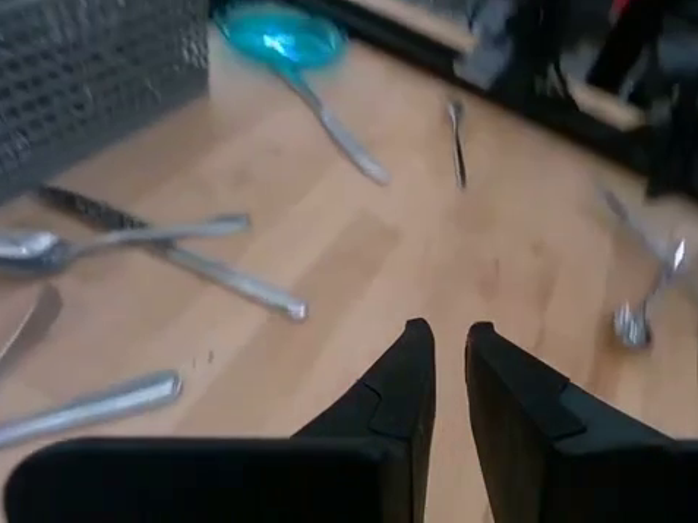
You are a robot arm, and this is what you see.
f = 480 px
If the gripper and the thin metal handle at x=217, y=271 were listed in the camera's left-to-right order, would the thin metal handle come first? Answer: Yes.
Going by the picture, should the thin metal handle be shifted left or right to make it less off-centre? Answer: Right.
